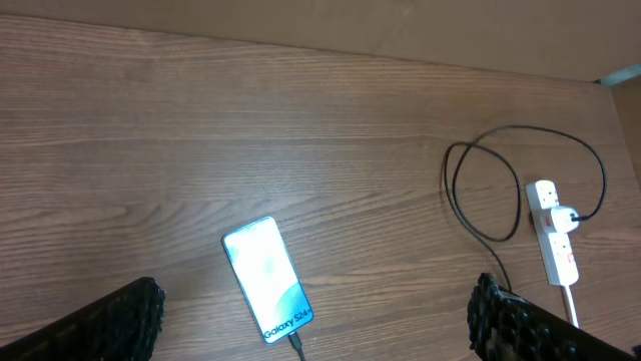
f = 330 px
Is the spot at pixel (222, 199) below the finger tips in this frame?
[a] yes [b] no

b

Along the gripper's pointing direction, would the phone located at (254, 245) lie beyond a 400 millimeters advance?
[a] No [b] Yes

a

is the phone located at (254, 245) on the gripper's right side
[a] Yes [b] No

b

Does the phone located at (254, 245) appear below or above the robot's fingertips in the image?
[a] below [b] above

b

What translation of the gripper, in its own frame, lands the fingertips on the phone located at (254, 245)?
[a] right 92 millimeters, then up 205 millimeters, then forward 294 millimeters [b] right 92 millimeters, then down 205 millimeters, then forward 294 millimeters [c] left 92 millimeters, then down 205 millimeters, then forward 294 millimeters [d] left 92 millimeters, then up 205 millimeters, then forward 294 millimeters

c

